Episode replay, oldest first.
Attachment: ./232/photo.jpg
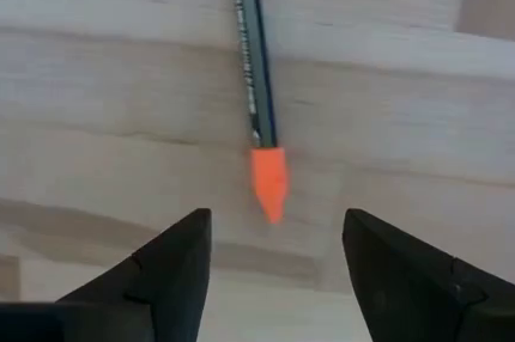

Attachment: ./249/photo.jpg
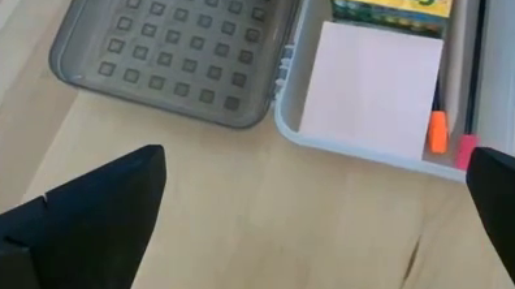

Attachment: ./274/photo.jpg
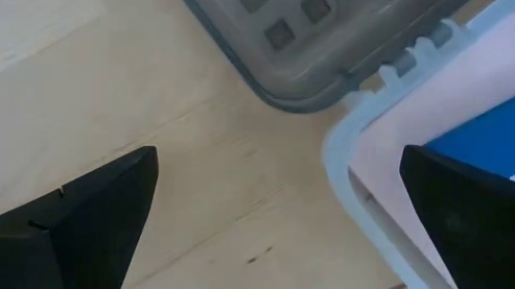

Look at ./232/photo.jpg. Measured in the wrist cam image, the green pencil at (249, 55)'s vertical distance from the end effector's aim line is 1.8 in up.
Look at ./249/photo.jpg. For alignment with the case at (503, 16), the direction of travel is right.
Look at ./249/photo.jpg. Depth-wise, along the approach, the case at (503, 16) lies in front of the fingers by 7.3 in.
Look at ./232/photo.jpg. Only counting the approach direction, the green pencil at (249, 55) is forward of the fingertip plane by 1.1 in.
